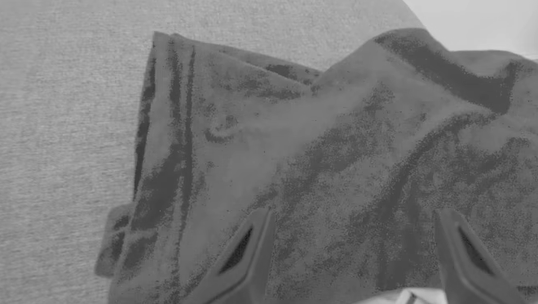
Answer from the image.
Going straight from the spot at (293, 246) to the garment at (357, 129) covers 55 millimetres.
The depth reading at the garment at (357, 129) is 160 millimetres.
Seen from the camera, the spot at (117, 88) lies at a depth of 229 millimetres.
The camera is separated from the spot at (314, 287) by 134 millimetres.
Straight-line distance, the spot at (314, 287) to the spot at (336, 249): 15 millimetres.
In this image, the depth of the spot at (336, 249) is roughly 134 millimetres.
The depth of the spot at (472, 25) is 686 millimetres.
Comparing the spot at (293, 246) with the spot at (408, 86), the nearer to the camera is the spot at (293, 246).
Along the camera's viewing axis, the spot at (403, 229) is 144 millimetres out.
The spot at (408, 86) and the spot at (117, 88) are 149 millimetres apart.
